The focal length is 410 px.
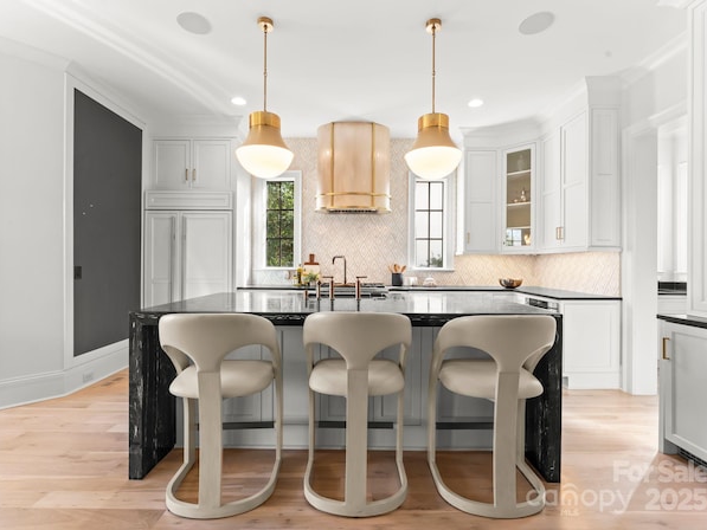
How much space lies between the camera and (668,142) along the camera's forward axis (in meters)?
4.63

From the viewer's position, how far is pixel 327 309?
7.40 ft

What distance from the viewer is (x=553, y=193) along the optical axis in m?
4.36

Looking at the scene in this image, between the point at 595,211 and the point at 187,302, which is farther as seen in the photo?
the point at 595,211

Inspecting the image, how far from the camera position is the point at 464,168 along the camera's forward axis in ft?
16.4

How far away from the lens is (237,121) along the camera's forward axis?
4.77 metres

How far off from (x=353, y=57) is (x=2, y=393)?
381 cm

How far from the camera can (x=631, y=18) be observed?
2828 millimetres

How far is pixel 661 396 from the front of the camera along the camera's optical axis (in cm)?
249

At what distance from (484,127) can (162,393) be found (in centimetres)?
438

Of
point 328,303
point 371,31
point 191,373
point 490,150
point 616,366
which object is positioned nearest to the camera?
point 191,373

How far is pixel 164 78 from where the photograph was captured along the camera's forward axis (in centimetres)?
378

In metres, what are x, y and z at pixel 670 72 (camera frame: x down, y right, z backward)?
(-1.52, 2.50, -3.23)

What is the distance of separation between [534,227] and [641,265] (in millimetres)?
1216

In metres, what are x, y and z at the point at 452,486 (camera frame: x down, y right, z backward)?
(1.12, 0.50, -2.07)

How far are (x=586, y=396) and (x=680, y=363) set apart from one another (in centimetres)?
136

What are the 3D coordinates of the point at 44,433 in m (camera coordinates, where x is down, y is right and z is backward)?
(1.11, -2.02, -2.71)

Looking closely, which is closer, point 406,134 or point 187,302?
point 187,302

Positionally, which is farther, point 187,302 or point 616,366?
point 616,366

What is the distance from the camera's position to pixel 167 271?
4.74m

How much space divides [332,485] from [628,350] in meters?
3.07

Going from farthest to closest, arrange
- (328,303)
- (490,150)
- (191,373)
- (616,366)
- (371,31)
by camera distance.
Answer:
(490,150), (616,366), (371,31), (328,303), (191,373)

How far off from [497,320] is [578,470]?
122 cm
